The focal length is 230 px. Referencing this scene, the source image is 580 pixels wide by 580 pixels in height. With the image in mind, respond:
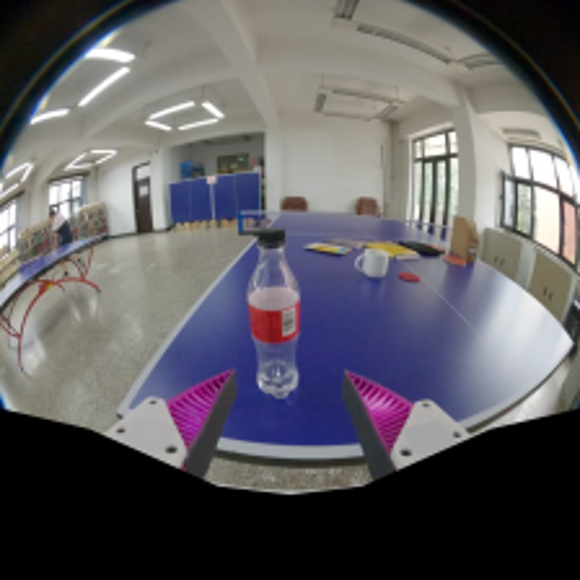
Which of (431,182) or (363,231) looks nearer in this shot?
(363,231)

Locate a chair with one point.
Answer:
(501, 252)

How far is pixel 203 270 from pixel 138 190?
6385 mm

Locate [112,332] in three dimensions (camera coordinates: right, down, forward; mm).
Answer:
(-1691, 414, 1616)

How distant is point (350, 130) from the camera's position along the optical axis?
17.632 feet

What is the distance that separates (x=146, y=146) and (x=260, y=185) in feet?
13.162

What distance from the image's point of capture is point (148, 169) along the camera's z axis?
19.867 feet

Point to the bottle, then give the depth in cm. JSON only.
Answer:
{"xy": [273, 314], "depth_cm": 24.9}

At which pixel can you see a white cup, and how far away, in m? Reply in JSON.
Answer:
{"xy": [376, 262], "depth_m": 0.733}

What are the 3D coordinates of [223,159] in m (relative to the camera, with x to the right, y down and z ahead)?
(-2.633, -5.154, 7.639)

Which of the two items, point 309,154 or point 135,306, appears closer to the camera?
point 135,306

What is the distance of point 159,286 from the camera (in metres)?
2.602

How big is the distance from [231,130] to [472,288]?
280.95 inches

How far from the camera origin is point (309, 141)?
560.1cm

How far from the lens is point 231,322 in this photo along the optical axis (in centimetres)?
50.7

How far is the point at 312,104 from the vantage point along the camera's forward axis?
14.667 feet

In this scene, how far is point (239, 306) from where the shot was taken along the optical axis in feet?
1.894

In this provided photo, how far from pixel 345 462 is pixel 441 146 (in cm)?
607.9

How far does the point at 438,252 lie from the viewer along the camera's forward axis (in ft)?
3.692

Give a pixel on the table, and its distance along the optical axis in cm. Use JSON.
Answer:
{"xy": [441, 324], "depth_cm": 47.6}

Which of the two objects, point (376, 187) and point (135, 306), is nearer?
point (135, 306)
